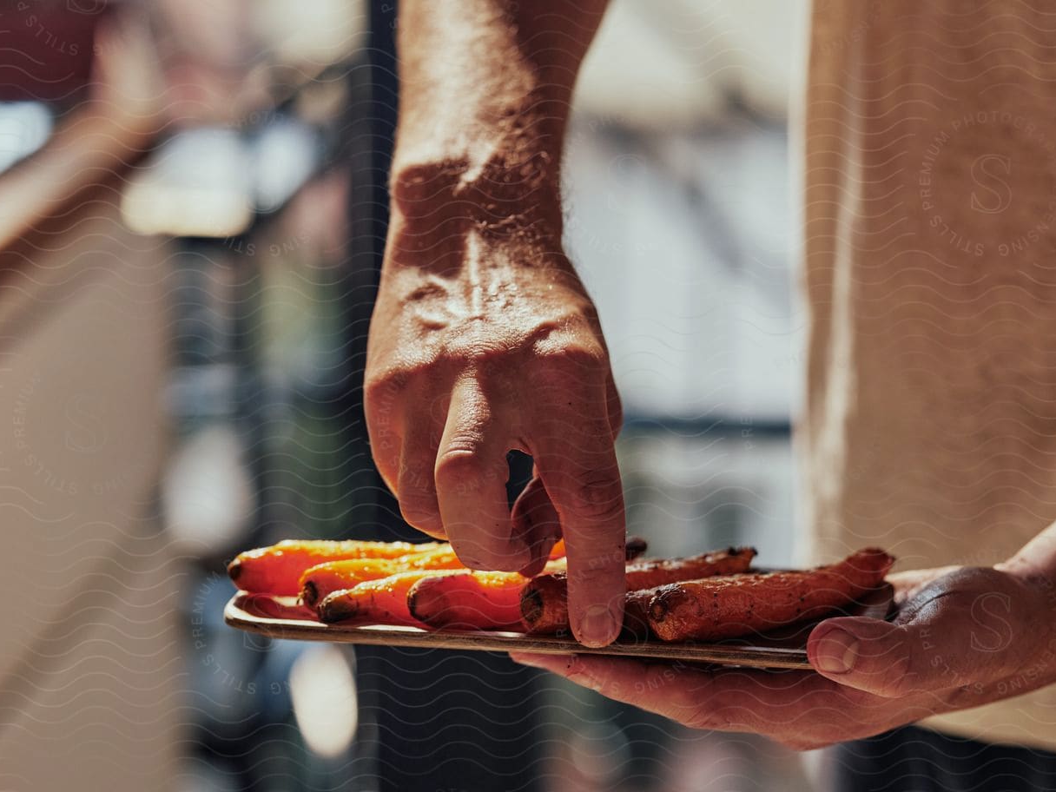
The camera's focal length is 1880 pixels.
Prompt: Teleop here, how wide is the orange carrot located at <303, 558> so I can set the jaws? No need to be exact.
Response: The estimated width of the orange carrot located at <303, 558> is 2 centimetres.

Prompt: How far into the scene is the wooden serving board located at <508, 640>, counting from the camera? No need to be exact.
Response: Seen from the camera, the wooden serving board located at <508, 640> lies at a depth of 68 centimetres.

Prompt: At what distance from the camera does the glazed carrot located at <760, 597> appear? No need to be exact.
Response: The distance from the camera to the glazed carrot located at <760, 597> is 71 centimetres.

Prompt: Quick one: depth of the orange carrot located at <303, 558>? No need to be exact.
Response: The distance from the camera to the orange carrot located at <303, 558> is 76 centimetres.

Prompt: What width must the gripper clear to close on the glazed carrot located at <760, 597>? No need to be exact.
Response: To fit around the glazed carrot located at <760, 597>, the fingers should spread 2 centimetres.

